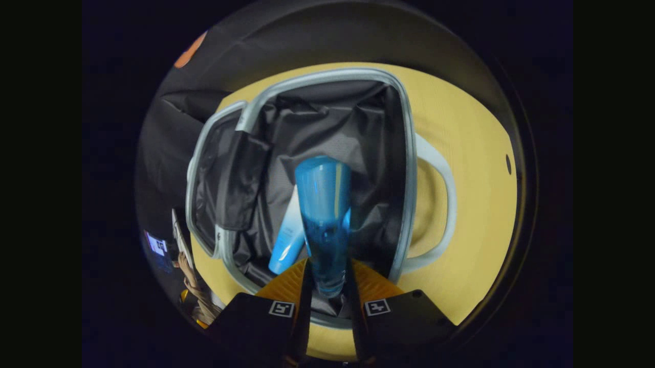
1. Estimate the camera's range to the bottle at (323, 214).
3.7 in
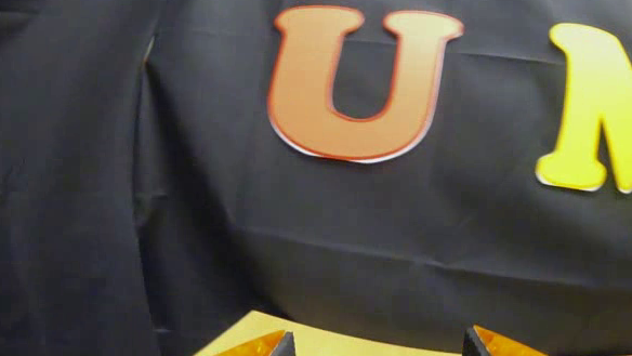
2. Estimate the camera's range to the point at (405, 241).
19.3 in
